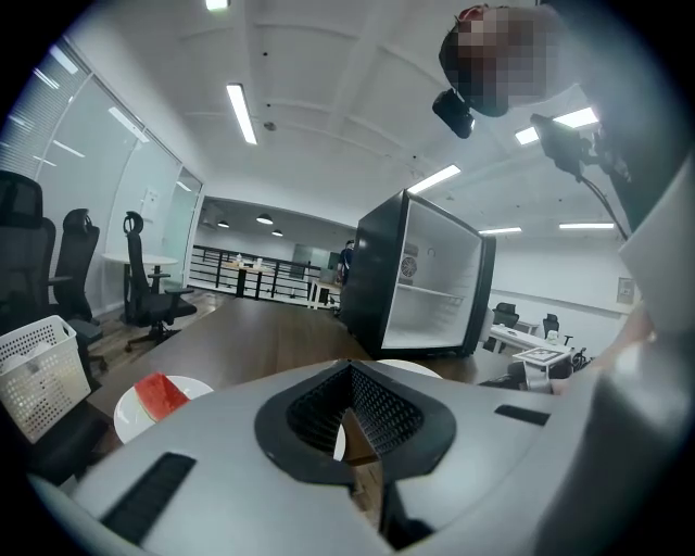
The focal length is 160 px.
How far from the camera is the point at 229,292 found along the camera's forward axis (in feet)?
10.608

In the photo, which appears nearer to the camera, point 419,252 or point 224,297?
point 419,252

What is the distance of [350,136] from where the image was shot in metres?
2.627

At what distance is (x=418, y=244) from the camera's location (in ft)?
2.254

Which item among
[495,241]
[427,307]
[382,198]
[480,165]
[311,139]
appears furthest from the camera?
[382,198]

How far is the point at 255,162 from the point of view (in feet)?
9.487

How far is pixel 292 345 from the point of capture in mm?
447

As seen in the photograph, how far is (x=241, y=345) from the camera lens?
14.61 inches

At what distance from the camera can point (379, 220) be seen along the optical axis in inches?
20.89

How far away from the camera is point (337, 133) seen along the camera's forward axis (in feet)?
8.506

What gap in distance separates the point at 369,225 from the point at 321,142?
11.888 feet

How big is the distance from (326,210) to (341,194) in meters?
0.522

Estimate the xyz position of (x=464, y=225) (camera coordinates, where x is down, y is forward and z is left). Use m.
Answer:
(-0.195, 0.495, -0.413)

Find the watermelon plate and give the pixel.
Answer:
[130, 412]

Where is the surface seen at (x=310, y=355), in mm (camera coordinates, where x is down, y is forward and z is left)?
(204, 413, 102)

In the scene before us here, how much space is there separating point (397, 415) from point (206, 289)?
4351mm

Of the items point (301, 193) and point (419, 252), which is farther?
point (301, 193)

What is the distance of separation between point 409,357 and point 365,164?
4137mm
